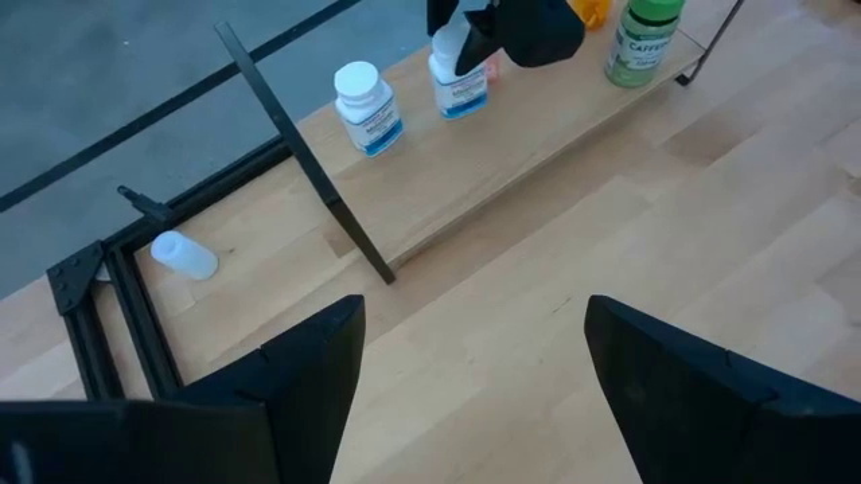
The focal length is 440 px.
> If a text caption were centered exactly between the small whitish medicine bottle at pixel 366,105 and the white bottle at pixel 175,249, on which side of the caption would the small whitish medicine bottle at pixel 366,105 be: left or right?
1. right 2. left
1. right
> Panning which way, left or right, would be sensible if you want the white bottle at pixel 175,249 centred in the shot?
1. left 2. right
1. left
